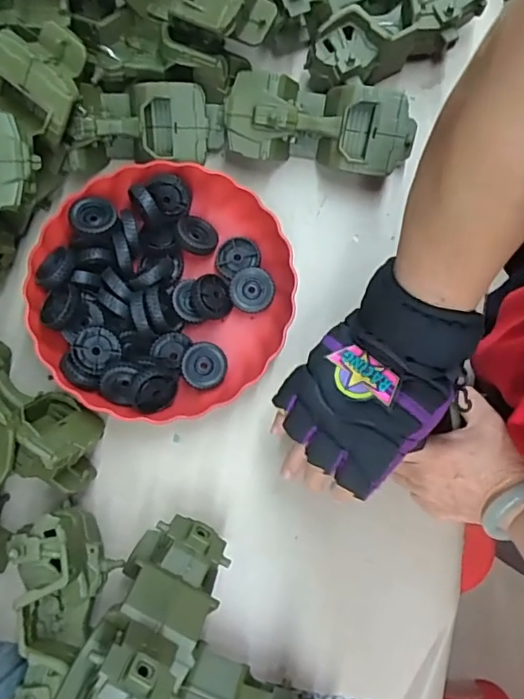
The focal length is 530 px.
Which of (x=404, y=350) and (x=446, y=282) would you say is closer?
(x=446, y=282)

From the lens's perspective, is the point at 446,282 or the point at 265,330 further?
the point at 265,330

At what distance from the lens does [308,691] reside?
464 millimetres

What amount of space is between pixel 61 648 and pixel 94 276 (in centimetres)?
31.5

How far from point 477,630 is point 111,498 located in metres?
1.039

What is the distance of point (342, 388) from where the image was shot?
39.1 centimetres

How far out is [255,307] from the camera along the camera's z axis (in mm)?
515

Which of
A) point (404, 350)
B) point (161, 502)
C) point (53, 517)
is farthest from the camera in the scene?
point (161, 502)

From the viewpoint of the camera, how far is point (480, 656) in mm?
1145

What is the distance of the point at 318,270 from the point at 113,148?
0.250 m

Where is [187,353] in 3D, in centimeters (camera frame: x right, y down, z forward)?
(-7.0, 0.4, 49.6)

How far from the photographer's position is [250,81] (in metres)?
0.502

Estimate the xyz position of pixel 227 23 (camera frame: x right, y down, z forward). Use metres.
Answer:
(-0.030, -0.283, 0.461)

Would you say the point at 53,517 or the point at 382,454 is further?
the point at 53,517

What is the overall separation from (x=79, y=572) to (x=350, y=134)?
470 mm

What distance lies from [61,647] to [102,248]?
0.344 meters

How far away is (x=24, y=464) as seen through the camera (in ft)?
1.487

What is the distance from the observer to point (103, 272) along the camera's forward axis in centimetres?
49.7

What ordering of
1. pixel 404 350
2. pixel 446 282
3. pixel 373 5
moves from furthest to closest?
pixel 373 5 > pixel 404 350 > pixel 446 282

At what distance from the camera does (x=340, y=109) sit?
0.516m

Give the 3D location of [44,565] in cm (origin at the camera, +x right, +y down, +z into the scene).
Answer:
(-17.6, 17.5, 42.8)

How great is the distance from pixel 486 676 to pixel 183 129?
1.223 meters

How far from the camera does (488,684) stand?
3.639ft
